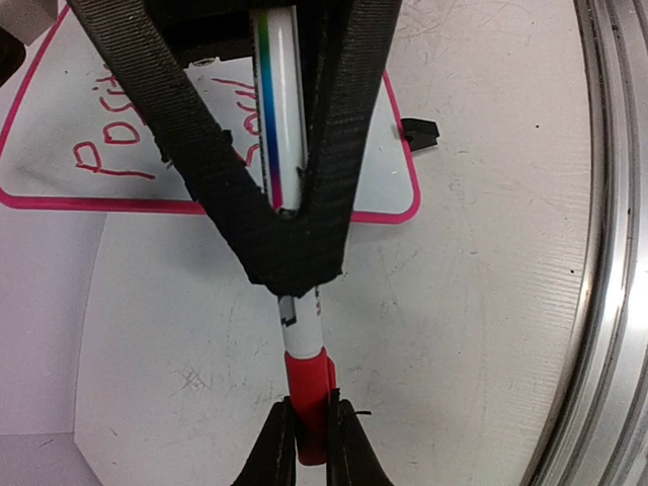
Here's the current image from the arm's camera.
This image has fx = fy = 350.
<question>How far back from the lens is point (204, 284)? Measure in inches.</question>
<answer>14.8 inches</answer>
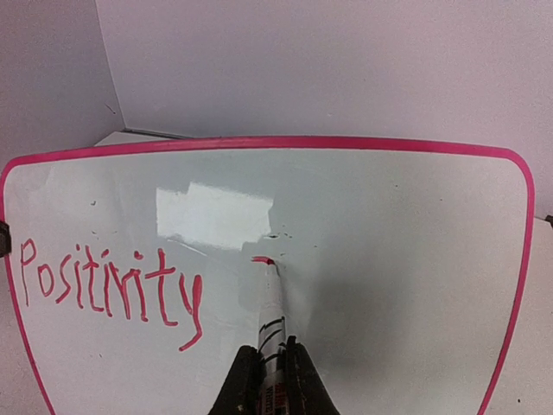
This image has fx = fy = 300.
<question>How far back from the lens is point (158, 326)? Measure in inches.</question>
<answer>5.9 inches</answer>
